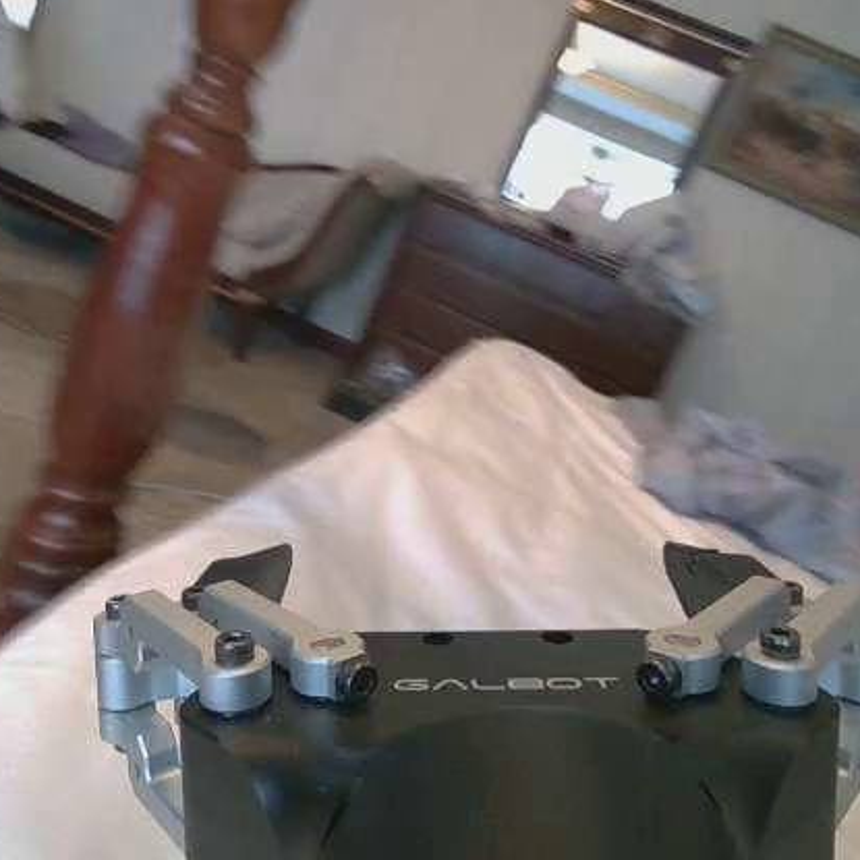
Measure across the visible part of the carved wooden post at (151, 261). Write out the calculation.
True size ≈ 7.3 cm
Opposite edges: (111, 248), (205, 279)
Size in pixels = √((205 − 111)² + (279 − 248)²) = 99 px
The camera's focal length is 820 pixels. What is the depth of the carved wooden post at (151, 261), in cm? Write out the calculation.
Depth = focal length × true size / size in pixels = 820 × 7.3 / 99 = 60.5 cm
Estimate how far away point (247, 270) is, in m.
2.982
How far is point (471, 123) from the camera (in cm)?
346.8
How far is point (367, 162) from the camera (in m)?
2.892
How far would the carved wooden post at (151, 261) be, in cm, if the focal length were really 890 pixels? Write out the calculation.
Depth = focal length × true size / size in pixels = 890 × 7.3 / 99 = 65.6 cm
